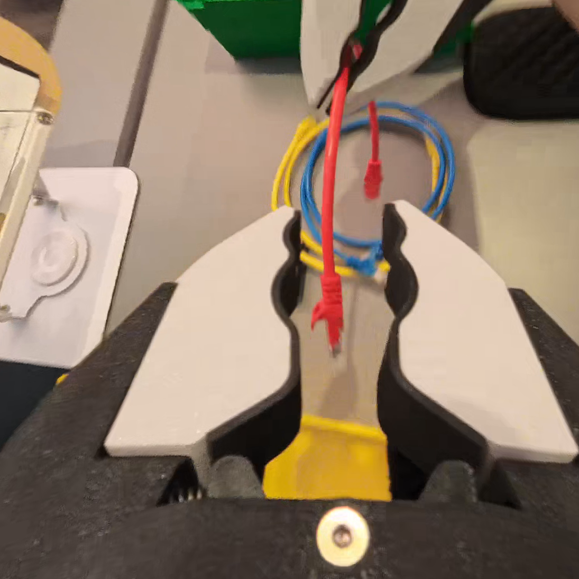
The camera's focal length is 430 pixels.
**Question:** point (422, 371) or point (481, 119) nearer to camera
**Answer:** point (422, 371)

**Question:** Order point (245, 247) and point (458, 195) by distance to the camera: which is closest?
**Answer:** point (245, 247)

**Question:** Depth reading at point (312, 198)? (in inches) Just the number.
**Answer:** 16.8

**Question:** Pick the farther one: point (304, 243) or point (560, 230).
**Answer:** point (304, 243)

